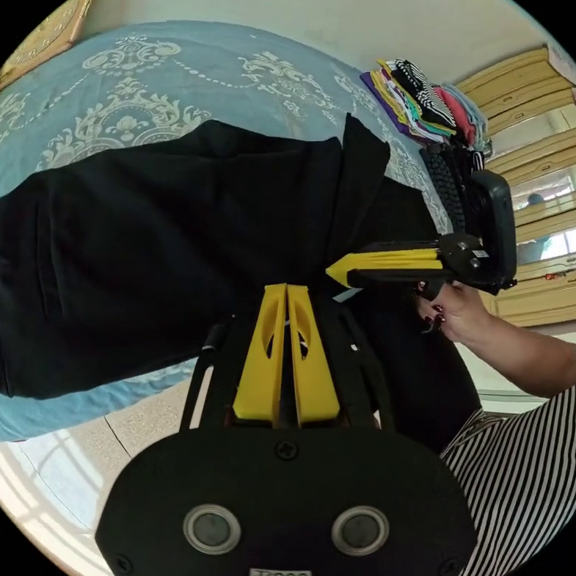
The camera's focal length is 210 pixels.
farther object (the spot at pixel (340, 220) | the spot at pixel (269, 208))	The spot at pixel (340, 220).
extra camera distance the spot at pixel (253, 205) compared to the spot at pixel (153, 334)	2.6 inches.
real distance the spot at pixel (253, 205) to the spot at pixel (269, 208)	0.8 inches.
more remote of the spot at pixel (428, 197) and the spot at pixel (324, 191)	The spot at pixel (428, 197).
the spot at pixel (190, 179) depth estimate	7.5 inches.
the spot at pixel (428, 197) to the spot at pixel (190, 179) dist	25.9 inches.
